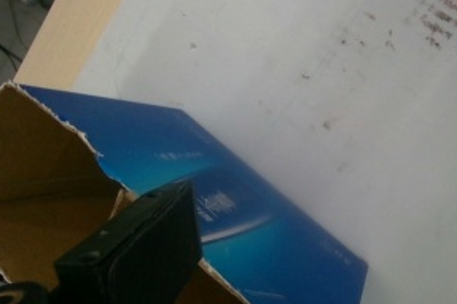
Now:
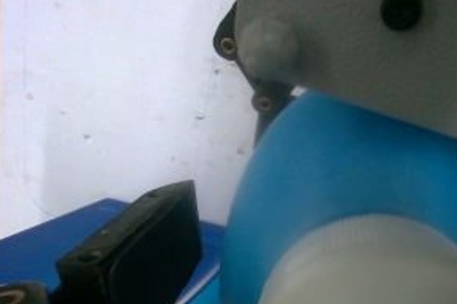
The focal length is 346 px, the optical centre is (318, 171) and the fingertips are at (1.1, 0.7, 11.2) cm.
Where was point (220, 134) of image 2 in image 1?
[316, 100]
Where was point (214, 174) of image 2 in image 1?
[290, 134]
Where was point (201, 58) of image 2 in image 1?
[335, 22]
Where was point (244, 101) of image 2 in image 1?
[355, 80]
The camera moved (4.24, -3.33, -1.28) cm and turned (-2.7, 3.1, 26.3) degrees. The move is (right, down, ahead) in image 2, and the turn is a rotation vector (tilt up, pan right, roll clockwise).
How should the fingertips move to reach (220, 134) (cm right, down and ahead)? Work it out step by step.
In image 1: (316, 100)
Lens distortion: small
Without the rotation = (316, 100) rotated by (2.7, -3.1, -26.3) degrees = (262, 96)
Shift in x = 262 - 220 = 42 px
Pixels from centre = 262 - 318 = -56 px
Depth = (focal length · move right - pixels from centre · move ahead) / shift = (346 · 4.24 - (-56) · (-1.28)) / 42 = (1467.04 - 71.68) / 42 = 1395.36 / 42 = 33.2 cm
Right of the camera = (x - centre x) · depth / focal length = (220 - 318) · 33.2 / 346 = -9.4 cm
Down from the camera = (y - centre y) · depth / focal length = (134 - 171) · 33.2 / 346 = -3.6 cm
From the fingertips = (right, down, depth) - fingertips = (-9.4, -3.6, 33.2) - (1.1, 0.7, 11.2) = (-10.5, -4.3, 22.0) cm
Between the fingers? no
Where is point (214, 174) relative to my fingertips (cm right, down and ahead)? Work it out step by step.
In image 1: (290, 134)
Lens distortion: small
Without the rotation = (290, 134) rotated by (2.7, -3.1, -26.3) degrees = (254, 138)
Shift in x = 254 - 214 = 40 px
Pixels from centre = 254 - 318 = -64 px
Depth = (focal length · move right - pixels from centre · move ahead) / shift = (346 · 4.24 - (-64) · (-1.28)) / 40 = (1467.04 - 81.92) / 40 = 1385.12 / 40 = 34.6 cm
Right of the camera = (x - centre x) · depth / focal length = (214 - 318) · 34.6 / 346 = -10.4 cm
Down from the camera = (y - centre y) · depth / focal length = (174 - 171) · 34.6 / 346 = 0.3 cm
From the fingertips = (right, down, depth) - fingertips = (-10.4, 0.3, 34.6) - (1.1, 0.7, 11.2) = (-11.5, -0.4, 23.4) cm
Between the fingers? no
